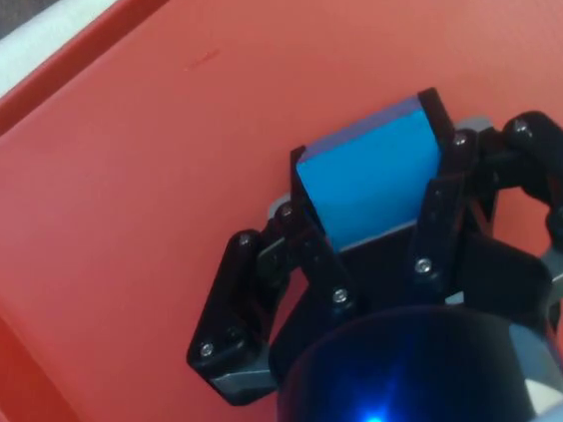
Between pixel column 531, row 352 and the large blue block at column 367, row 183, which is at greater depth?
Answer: The large blue block at column 367, row 183 is further away.
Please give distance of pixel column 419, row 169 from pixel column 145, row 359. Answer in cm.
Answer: 19 cm or so.
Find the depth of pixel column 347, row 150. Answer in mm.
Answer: That's 207 mm.
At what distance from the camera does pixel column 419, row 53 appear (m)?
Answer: The depth is 0.26 m.
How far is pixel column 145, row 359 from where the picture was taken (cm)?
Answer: Maybe 32 cm.
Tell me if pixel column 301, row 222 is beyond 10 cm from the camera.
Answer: Yes.
